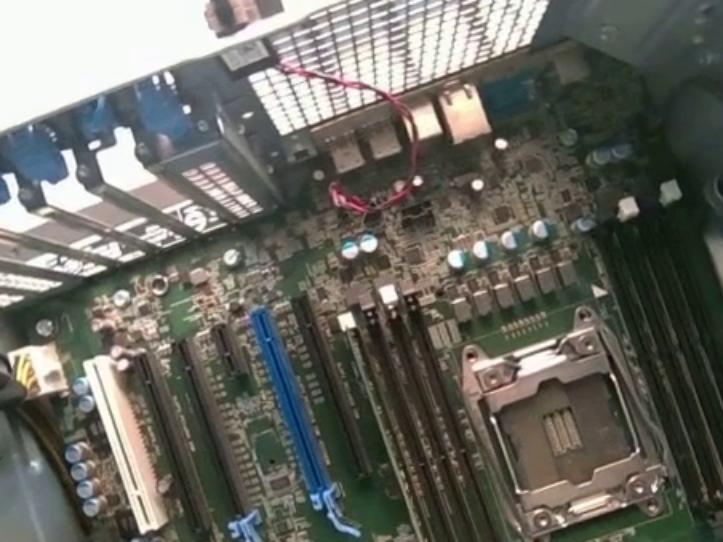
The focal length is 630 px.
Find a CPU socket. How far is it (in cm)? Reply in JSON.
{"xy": [559, 421], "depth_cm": 29.7}
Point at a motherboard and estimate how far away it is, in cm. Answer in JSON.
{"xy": [480, 381], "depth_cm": 29.5}
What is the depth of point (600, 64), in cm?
29.9
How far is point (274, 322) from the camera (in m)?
0.302
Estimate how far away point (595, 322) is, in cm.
29.7
